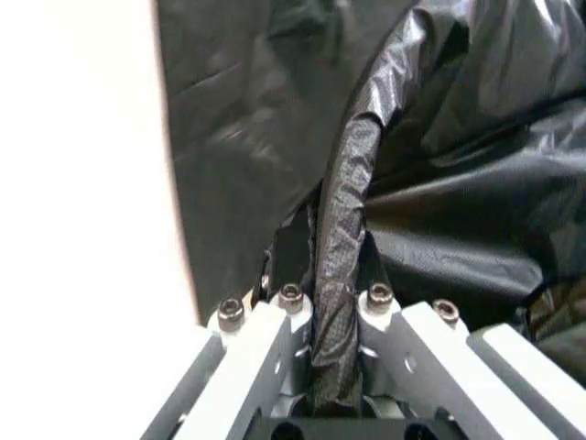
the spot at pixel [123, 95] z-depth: 21.6cm
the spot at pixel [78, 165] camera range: 21.1cm
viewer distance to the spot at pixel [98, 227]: 22.8cm
